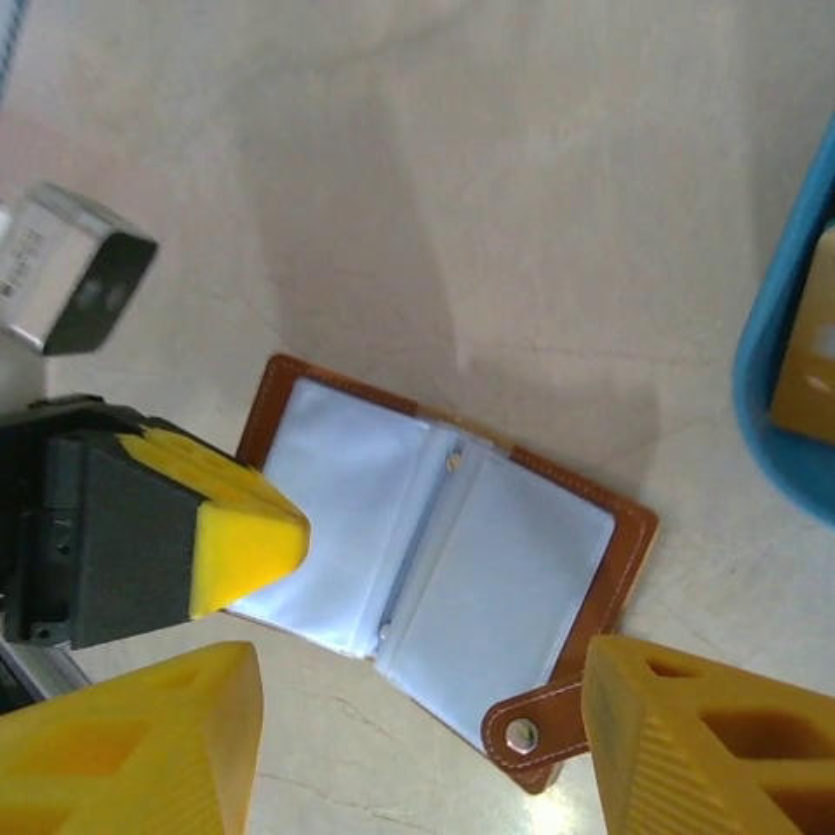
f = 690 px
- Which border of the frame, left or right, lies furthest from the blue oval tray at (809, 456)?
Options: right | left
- left
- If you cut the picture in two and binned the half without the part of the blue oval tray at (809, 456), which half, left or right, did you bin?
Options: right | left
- left
